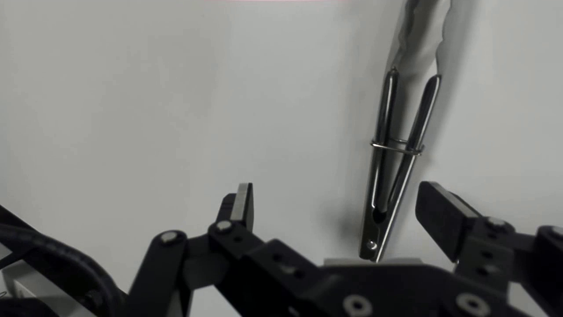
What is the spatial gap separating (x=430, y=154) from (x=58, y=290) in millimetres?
463

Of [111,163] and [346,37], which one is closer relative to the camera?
[346,37]

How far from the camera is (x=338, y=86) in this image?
0.196 meters

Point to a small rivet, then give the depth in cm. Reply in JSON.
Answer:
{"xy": [371, 245], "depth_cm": 20.5}

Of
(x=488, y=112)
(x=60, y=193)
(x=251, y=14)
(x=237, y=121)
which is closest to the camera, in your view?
(x=488, y=112)

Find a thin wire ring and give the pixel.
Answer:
(397, 149)

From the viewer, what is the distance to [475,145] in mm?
178

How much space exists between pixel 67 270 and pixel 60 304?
44 millimetres

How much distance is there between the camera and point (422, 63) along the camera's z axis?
0.575 ft

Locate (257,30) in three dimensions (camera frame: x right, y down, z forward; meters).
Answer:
(-0.013, -0.086, 0.204)

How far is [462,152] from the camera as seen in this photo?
0.594ft

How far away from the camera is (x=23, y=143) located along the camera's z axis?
331 millimetres

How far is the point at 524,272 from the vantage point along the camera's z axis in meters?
0.108

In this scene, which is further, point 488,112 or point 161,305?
point 488,112

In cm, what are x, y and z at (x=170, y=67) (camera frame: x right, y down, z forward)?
(-8.4, -7.1, 23.7)

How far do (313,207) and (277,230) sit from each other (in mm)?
38

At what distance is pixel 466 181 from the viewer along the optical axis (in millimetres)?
185

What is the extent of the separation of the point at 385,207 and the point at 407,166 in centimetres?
3.2

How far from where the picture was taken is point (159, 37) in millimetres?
233
